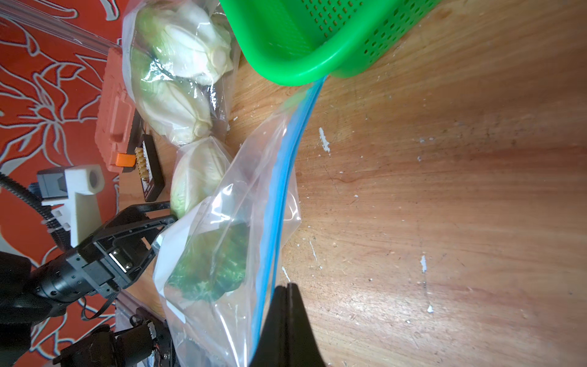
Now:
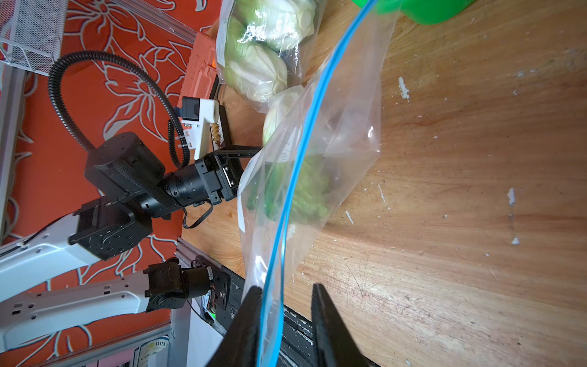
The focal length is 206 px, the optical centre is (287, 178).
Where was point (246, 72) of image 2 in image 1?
[158, 114]
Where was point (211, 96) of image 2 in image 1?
[133, 125]
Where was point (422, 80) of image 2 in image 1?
[340, 134]
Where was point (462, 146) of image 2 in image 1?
[379, 208]
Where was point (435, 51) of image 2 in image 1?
[349, 105]
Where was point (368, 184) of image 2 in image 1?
[300, 239]
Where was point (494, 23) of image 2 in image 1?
[396, 85]
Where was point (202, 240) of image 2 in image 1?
[142, 290]
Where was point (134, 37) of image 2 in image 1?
[22, 52]
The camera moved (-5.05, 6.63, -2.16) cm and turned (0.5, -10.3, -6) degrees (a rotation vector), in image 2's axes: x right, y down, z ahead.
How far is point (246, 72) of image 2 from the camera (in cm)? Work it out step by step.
Same point in image 1: (158, 114)
Lens distortion: small, but non-square pixels can throw off triangulation
Depth ≈ 34.2 cm
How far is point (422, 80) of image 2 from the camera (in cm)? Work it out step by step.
Same point in image 1: (340, 134)
Lens distortion: small, but non-square pixels can throw off triangulation
Depth ≈ 22.4 cm
